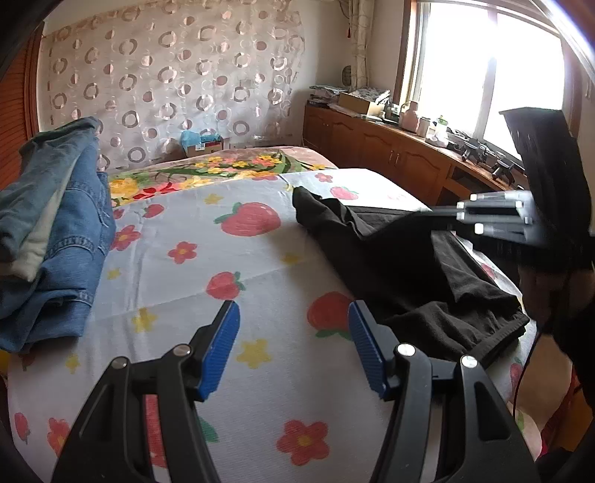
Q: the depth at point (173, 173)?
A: 102.7 cm.
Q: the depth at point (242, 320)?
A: 18.0 cm.
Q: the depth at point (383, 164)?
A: 146.1 cm.
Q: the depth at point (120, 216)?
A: 27.2 cm.
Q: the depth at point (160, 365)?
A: 6.3 cm.
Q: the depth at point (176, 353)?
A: 7.0 cm.
